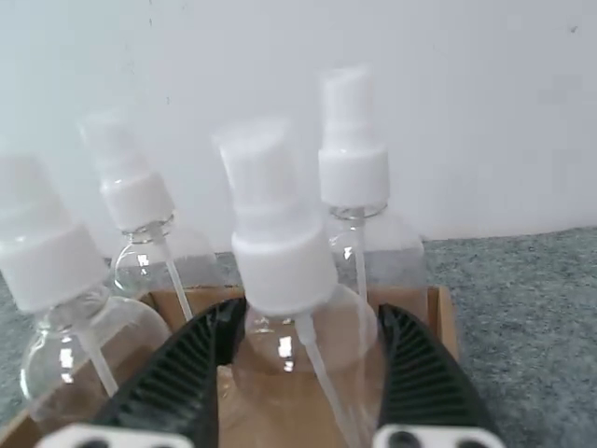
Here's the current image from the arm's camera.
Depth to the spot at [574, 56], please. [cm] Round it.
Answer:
25 centimetres.
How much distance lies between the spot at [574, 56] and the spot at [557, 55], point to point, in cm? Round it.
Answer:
1 centimetre.
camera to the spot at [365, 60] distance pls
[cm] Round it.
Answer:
28 centimetres.
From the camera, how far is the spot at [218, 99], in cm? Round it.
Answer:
31 centimetres.
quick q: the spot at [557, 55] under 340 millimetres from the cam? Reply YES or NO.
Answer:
YES.
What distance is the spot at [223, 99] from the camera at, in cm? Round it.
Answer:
31 centimetres.
